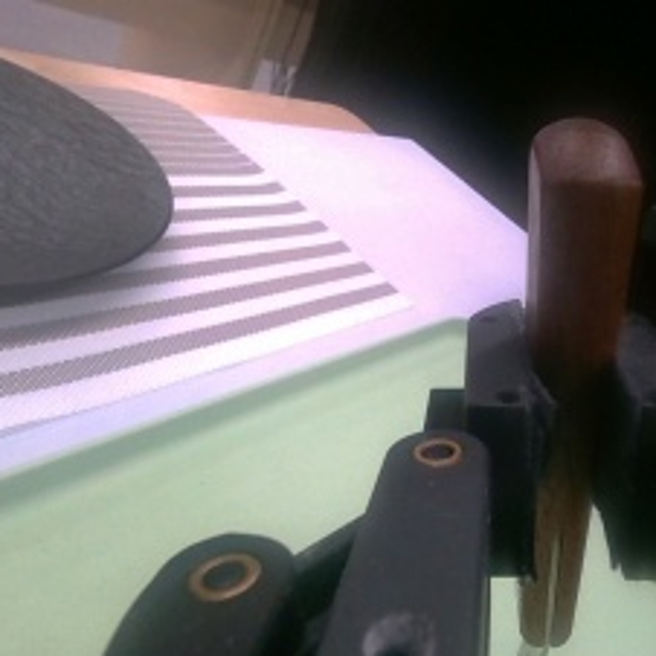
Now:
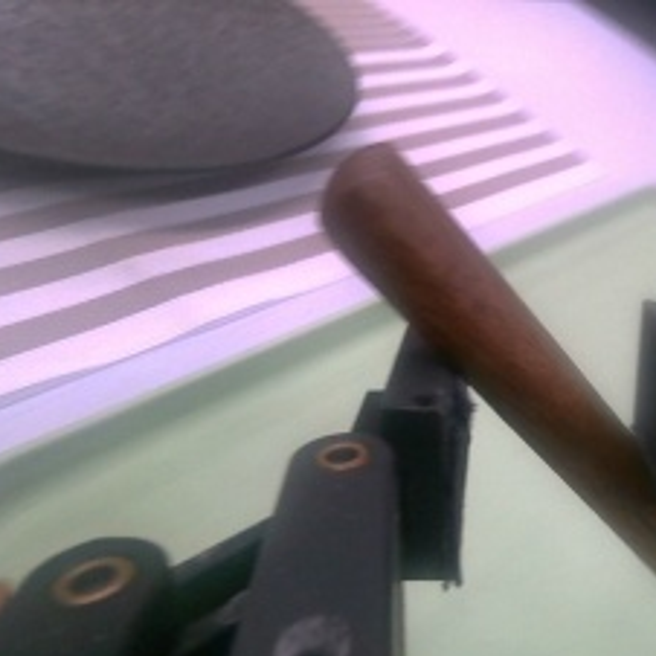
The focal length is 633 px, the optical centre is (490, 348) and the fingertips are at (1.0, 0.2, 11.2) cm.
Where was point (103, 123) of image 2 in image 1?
out of view
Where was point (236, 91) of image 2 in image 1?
[43, 204]
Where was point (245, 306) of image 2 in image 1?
[20, 421]
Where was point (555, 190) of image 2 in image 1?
[366, 316]
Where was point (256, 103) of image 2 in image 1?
[62, 218]
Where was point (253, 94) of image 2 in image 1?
[62, 208]
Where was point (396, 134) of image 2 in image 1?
[210, 257]
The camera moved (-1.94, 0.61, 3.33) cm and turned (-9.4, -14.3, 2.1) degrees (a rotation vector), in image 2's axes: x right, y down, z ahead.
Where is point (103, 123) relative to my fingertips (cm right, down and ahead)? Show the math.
In image 1: out of view, so can't triangulate
Depth by eye ≈ 23.3 cm
Right of the camera ≈ -14.4 cm
Down from the camera ≈ -8.4 cm
From the fingertips = (right, down, depth) - fingertips = (-14.4, -8.4, 23.3) - (1.0, 0.2, 11.2) = (-15.4, -8.6, 12.1) cm
Between the fingers? no
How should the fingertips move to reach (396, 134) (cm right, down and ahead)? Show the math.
In image 1: (210, 257)
Lens distortion: small
Without the rotation = (210, 257) rotated by (9.4, 14.3, -2.1) degrees = (373, 165)
Disparity in y = 165 - 134 = 31 px
Pixels from centre = 165 - 348 = -183 px
Depth = (focal length · move down - pixels from centre · move ahead) / disparity = (633 · 0.61 - (-183) · 3.33) / 31 = (386.13 - (-609.39)) / 31 = 995.52 / 31 = 32.1 cm
Right of the camera = (x - centre x) · depth / focal length = (396 - 490) · 32.1 / 633 = -4.8 cm
Down from the camera = (y - centre y) · depth / focal length = (134 - 348) · 32.1 / 633 = -10.9 cm
From the fingertips = (right, down, depth) - fingertips = (-4.8, -10.9, 32.1) - (1.0, 0.2, 11.2) = (-5.8, -11.1, 20.9) cm
Between the fingers? no
